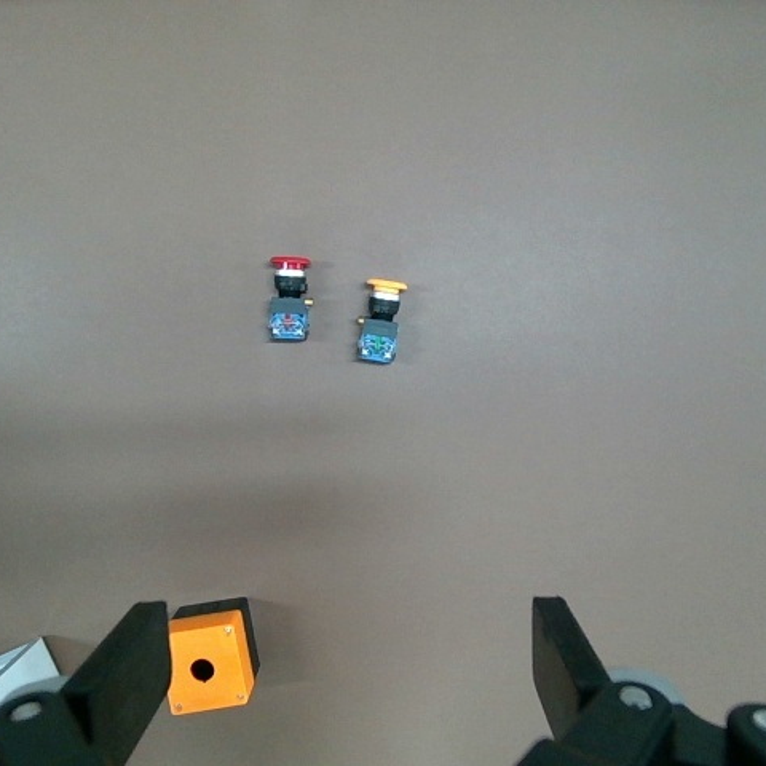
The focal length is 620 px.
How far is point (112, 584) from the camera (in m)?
0.621
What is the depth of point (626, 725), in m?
0.097
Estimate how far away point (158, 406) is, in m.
0.607
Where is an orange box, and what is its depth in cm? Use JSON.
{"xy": [216, 663], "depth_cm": 56.6}
